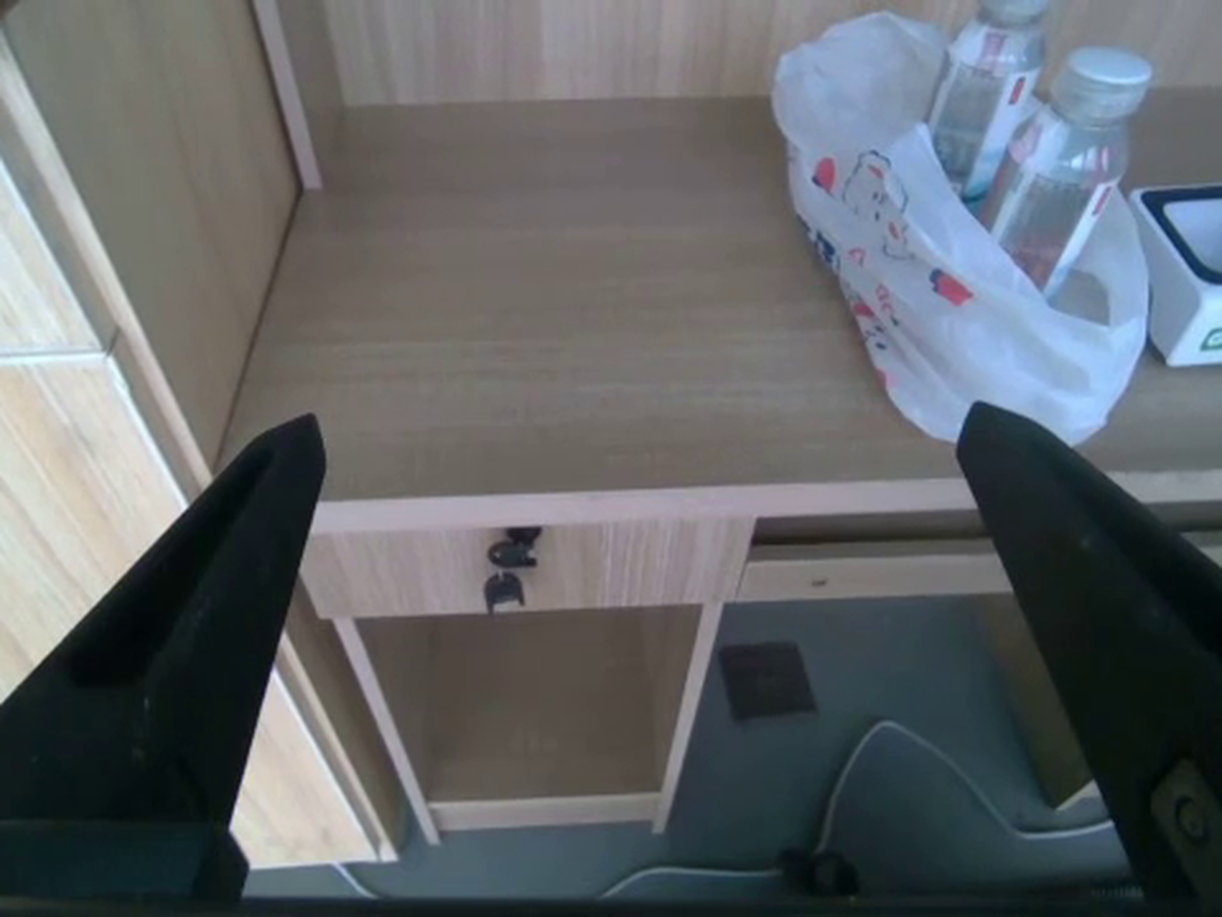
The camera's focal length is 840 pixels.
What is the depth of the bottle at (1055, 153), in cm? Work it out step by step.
Real size ~ 5.5 cm
Endpoints: (1017, 132), (1114, 188)
Size in pixels = sqrt((1114 - 1017)**2 + (188 - 132)**2) = 112 px
Distance from the camera = focal length * real size / size in pixels = 840 * 5.5 / 112 = 41.2 cm
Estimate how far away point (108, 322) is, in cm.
37.5
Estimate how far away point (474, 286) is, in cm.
57.2
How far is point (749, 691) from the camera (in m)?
1.082
